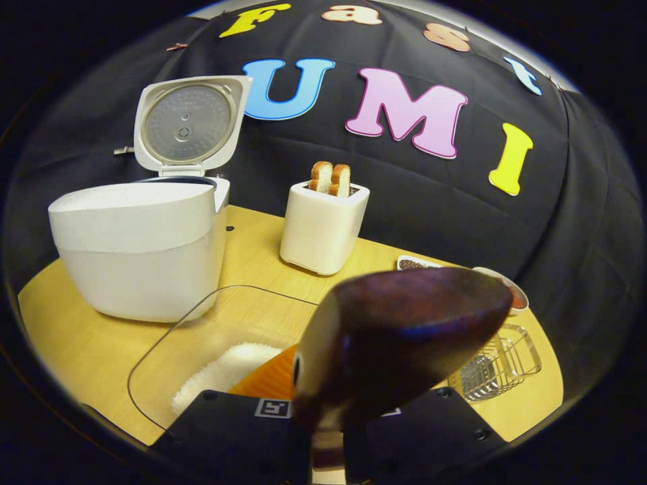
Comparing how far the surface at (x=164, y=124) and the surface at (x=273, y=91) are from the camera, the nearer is the surface at (x=164, y=124).
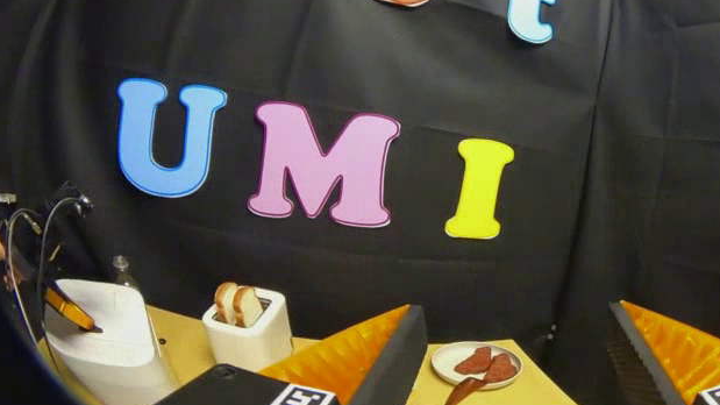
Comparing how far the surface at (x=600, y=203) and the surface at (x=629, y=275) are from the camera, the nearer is the surface at (x=629, y=275).
